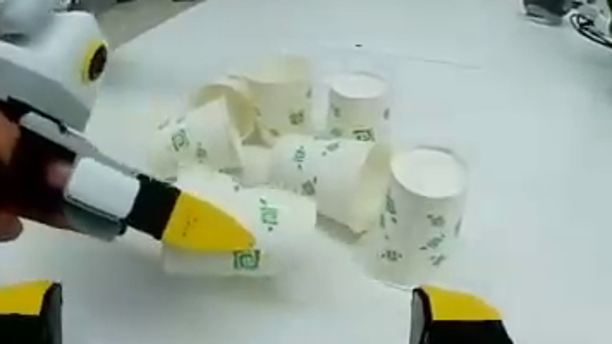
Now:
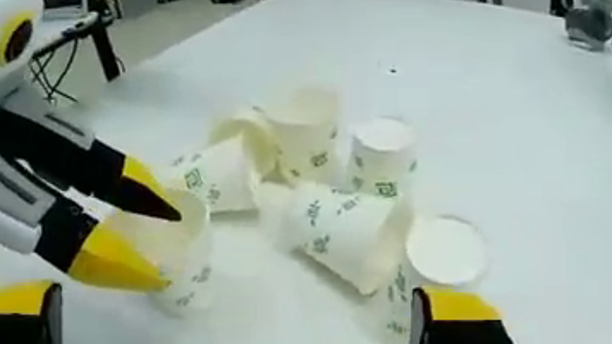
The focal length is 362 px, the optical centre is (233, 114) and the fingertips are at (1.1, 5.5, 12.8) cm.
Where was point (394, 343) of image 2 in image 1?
[390, 272]
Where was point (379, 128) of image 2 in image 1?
[352, 81]
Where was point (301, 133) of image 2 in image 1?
[279, 92]
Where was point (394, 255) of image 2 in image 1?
[379, 192]
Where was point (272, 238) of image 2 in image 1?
[260, 187]
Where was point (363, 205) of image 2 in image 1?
[345, 147]
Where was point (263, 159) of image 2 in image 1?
[243, 122]
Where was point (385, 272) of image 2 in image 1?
[373, 211]
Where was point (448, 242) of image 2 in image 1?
[429, 168]
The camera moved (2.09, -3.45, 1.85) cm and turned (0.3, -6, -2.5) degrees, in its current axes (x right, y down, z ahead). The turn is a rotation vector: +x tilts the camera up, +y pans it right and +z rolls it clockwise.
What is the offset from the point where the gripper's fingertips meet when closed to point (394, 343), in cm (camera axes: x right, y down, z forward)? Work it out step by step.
Same point in image 1: (390, 272)
Lens distortion: too large to triangulate
Depth ~ 19.3 cm
Right of the camera ~ 11.0 cm
Down from the camera ~ 15.6 cm
Offset = (right, down, depth) - fingertips = (11.0, 15.6, 19.3) - (1.1, 5.5, 12.8) = (9.9, 10.1, 6.5) cm
Between the fingers? no
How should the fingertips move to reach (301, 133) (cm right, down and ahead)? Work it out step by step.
Same point in image 1: (279, 92)
Lens distortion: small
Without the rotation = (279, 92) rotated by (-0.3, 6, 2.5) degrees = (319, 96)
Parallax in y = 96 - 133 = -37 px
Pixels from centre = 96 - 114 = -18 px
Depth = (focal length * move down - pixels from centre * move ahead) / parallax = (362 * (-3.45) - (-18) * 1.85) / (-37) = (-1248.9 - (-33.3)) / (-37) = -1215.6 / (-37) = 32.9 cm
Right of the camera = (x - centre x) * depth / focal length = (301 - 233) * 32.9 / 362 = 6.2 cm
Down from the camera = (y - centre y) * depth / focal length = (133 - 114) * 32.9 / 362 = 1.7 cm
Offset = (right, down, depth) - fingertips = (6.2, 1.7, 32.9) - (1.1, 5.5, 12.8) = (5.1, -3.8, 20.1) cm
Between the fingers? no
